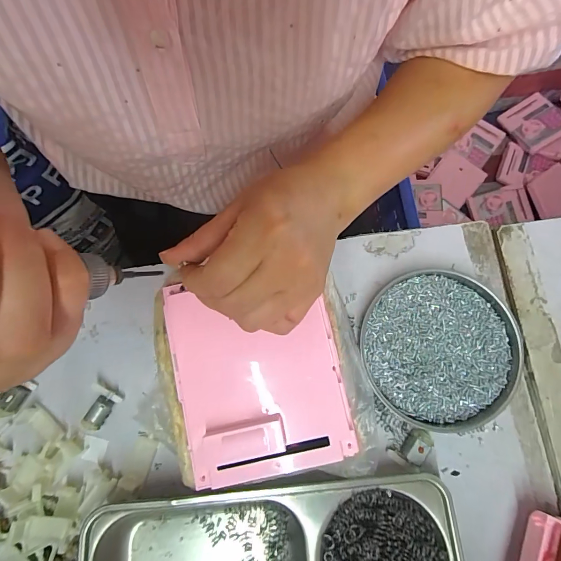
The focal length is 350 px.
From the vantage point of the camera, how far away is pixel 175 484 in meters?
0.31

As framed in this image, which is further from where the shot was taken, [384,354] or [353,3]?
[384,354]

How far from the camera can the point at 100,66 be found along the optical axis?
19.4 centimetres

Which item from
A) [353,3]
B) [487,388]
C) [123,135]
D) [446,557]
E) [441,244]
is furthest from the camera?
[441,244]

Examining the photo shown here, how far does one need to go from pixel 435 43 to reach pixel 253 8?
0.470ft

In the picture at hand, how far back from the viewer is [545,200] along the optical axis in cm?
98.4

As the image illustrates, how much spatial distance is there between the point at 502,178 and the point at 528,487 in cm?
96.5

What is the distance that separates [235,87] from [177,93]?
3.7 centimetres

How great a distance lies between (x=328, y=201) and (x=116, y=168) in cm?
16.2

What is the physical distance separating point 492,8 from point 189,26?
20.3 cm

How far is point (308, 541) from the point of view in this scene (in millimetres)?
269

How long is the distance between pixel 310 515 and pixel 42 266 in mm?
263

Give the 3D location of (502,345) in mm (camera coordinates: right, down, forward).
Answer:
(197, 58, 312)

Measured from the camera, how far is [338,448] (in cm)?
26.3

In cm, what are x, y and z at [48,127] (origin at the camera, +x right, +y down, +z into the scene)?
(-14.1, -9.3, 21.3)

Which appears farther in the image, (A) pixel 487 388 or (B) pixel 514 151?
(B) pixel 514 151

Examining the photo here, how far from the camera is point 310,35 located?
21.2 cm

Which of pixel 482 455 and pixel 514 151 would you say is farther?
pixel 514 151

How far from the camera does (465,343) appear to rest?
318 mm

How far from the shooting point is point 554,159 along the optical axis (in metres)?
1.01

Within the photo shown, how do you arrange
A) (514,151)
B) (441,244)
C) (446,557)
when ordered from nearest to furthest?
(446,557)
(441,244)
(514,151)

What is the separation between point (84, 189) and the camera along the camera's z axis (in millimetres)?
332

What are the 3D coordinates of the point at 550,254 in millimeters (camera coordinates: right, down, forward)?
(256, -25, 333)
